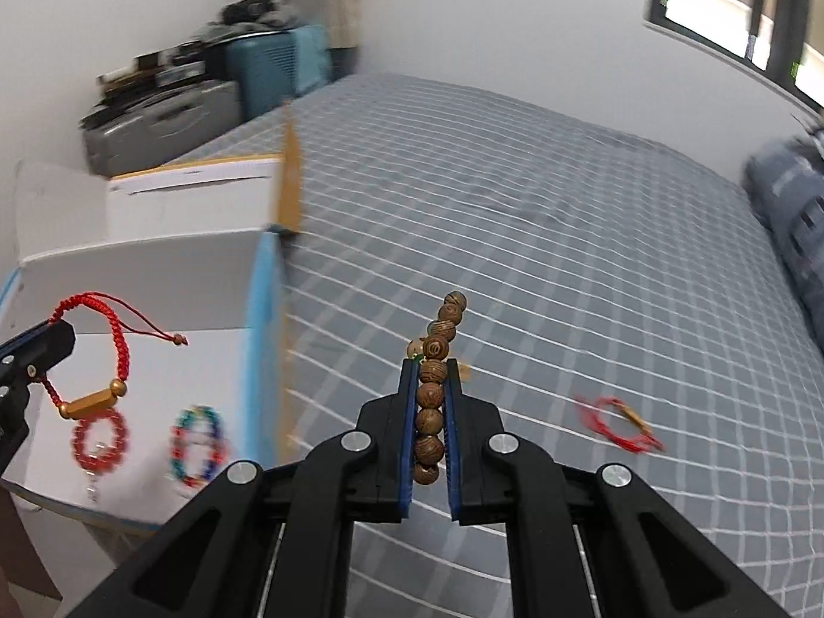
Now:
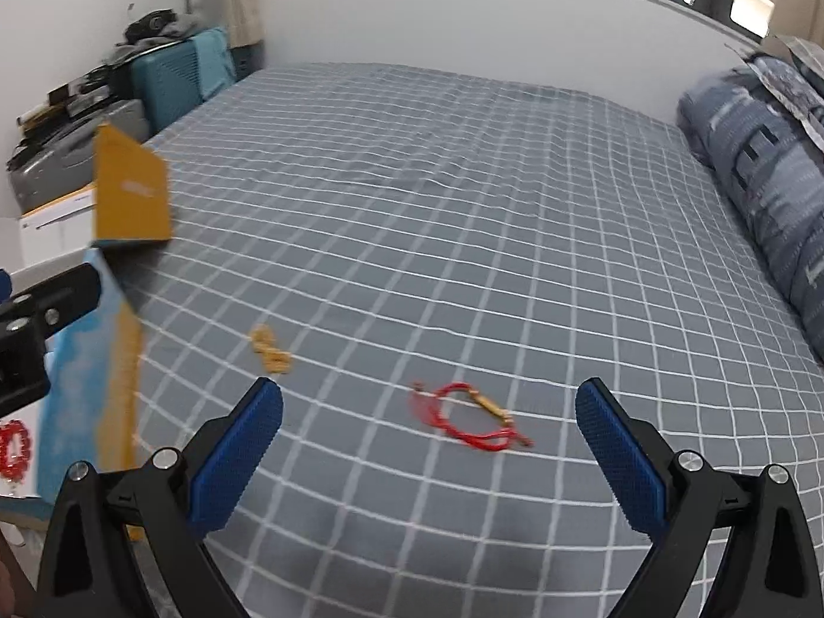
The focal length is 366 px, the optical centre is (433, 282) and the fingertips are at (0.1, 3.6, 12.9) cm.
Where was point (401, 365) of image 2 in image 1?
[564, 381]
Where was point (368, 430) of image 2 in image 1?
[552, 434]
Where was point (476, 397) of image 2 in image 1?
[627, 411]
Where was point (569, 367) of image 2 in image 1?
[680, 392]
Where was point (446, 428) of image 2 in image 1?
[607, 434]
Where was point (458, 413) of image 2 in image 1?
[613, 423]
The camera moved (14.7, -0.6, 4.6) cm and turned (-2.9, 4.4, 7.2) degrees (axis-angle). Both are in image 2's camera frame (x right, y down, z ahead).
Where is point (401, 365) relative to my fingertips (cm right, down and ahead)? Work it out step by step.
Match in image 1: (564, 381)
Lens distortion: too large to triangulate
Estimated depth ≈ 31.7 cm
Right of the camera ≈ -2.9 cm
Down from the camera ≈ 7.4 cm
From the fingertips = (right, down, depth) − fingertips = (-2.9, 7.4, 31.7) − (0.1, 3.6, 12.9) = (-3.0, 3.8, 18.8) cm
Between the fingers? no
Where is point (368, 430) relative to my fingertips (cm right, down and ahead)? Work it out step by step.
Match in image 1: (552, 434)
Lens distortion: too large to triangulate
Estimated depth ≈ 26.5 cm
Right of the camera ≈ -5.1 cm
Down from the camera ≈ 11.6 cm
From the fingertips = (right, down, depth) − fingertips = (-5.1, 11.6, 26.5) − (0.1, 3.6, 12.9) = (-5.2, 8.0, 13.6) cm
Between the fingers? no
